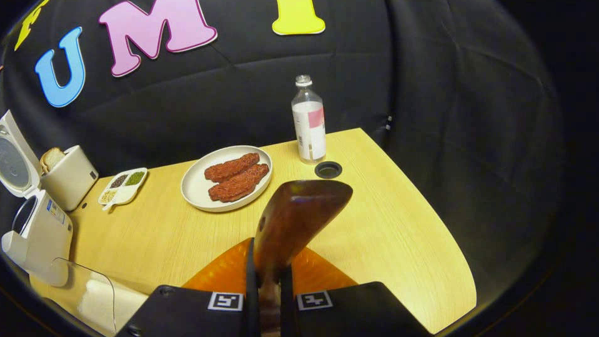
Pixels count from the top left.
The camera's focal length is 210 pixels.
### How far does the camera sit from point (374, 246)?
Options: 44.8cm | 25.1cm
25.1cm

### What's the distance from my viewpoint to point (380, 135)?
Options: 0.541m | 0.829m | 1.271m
0.829m

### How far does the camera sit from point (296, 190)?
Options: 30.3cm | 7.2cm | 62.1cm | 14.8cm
7.2cm

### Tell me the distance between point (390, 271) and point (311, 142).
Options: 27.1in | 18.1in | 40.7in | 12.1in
12.1in

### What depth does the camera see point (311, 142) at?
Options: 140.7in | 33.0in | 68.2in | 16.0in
16.0in

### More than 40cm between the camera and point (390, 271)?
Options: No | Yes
No

